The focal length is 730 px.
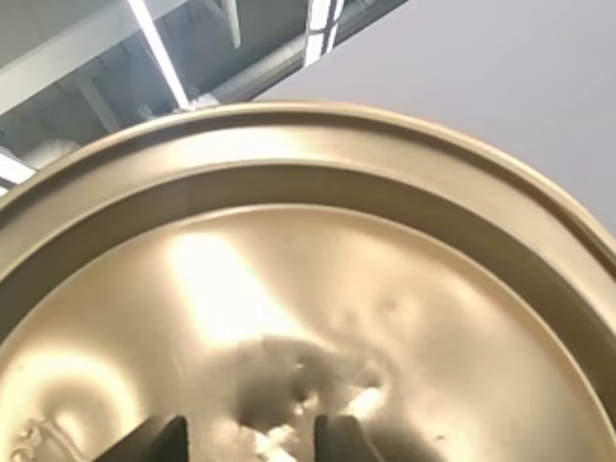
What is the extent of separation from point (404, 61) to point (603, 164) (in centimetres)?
12.2

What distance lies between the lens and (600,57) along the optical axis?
0.402m

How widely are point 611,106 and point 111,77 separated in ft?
9.089

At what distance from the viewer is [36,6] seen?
2320mm

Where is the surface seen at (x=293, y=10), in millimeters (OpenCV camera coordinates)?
(-62, -1001, 3371)

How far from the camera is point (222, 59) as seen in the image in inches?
131.15

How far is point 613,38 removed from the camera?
0.405 meters

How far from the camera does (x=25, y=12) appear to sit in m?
2.320

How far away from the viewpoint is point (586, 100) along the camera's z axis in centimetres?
39.2

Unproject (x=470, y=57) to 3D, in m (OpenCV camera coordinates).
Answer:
(0.091, -0.096, 0.408)

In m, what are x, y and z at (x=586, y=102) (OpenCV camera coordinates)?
(0.150, -0.069, 0.391)

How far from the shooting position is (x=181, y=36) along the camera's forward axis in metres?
3.043

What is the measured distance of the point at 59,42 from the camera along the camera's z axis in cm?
251.9

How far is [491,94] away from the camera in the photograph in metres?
0.397
